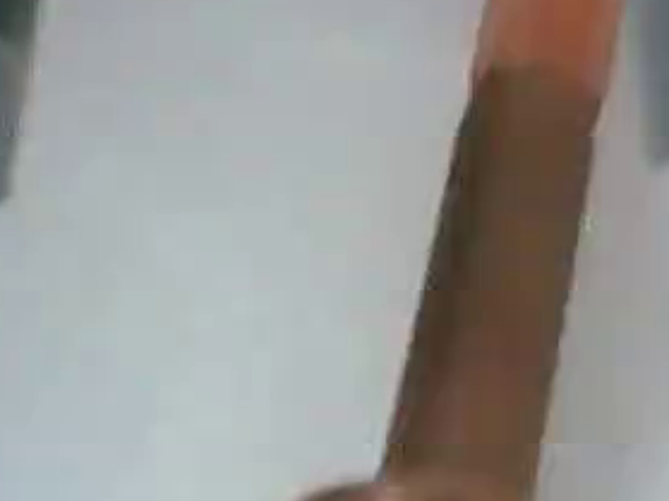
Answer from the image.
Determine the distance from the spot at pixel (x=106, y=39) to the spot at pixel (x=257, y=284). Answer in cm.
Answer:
About 4 cm.
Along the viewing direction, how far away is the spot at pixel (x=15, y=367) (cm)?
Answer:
Roughly 16 cm.
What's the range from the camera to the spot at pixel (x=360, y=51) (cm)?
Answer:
It's 16 cm away.
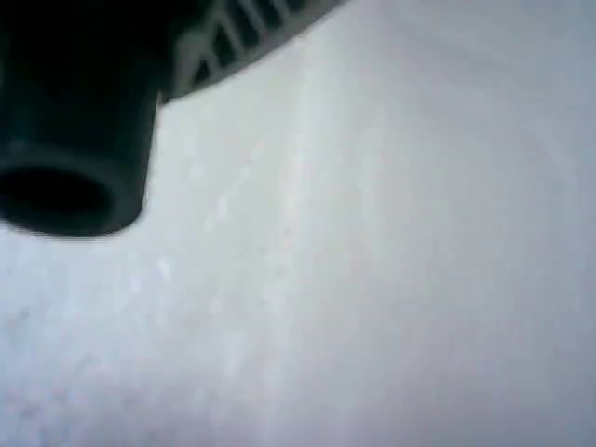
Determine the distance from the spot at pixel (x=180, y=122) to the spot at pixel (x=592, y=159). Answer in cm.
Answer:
About 19 cm.
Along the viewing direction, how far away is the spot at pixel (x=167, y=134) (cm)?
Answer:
Roughly 20 cm.
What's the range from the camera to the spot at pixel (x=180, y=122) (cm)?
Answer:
It's 19 cm away.
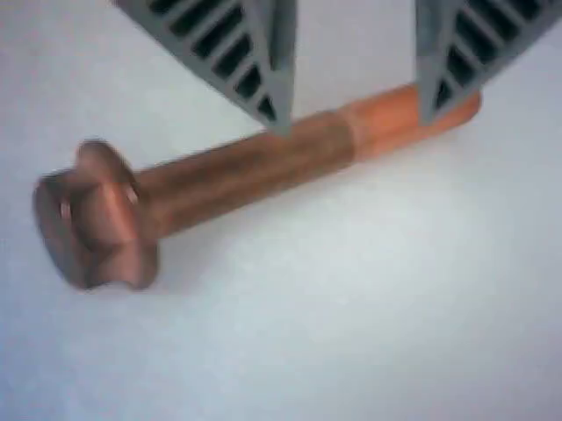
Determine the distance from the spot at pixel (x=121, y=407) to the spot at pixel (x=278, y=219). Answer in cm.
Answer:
About 14 cm.
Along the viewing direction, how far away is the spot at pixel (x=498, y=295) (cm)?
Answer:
Roughly 14 cm.
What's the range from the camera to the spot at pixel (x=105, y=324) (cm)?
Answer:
It's 19 cm away.
